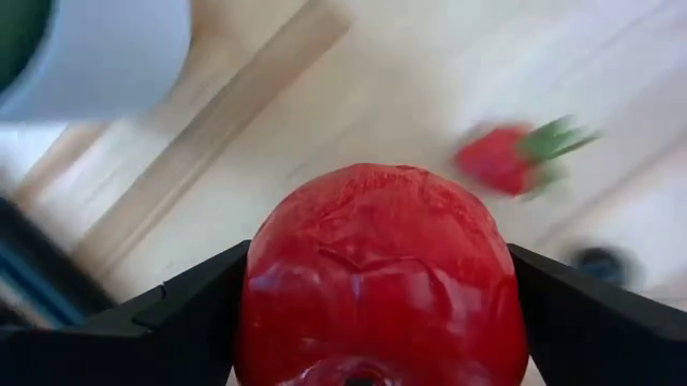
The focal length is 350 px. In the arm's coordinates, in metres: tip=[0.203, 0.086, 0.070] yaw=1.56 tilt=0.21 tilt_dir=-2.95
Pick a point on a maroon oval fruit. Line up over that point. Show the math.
Maroon oval fruit: pixel (380, 306)
Going straight down, the gripper lands at: (378, 256)
Error right in the image ≈ -0.002 m
Error up in the image ≈ 0.004 m
Image right, in the arm's axes = (cos(yaw), sin(yaw)) = (cos(1.56), sin(1.56)) = (0.011, 1.000)
Image up, in the arm's axes = (-sin(yaw), cos(yaw)) = (-1.000, 0.011)
Move = error right × image right + error up × image up = -0.002 × (0.011, 1.000) + 0.004 × (-1.000, 0.011) = (-0.004, -0.002) m
Target = tip + move = (0.203, 0.086) + (-0.004, -0.002) = (0.199, 0.084) m
Distance to move = √((-0.004)² + (-0.002)²) = 0.004 m
Lined up before the move (within 0.02 m)? 0.004 < 0.02, so yes
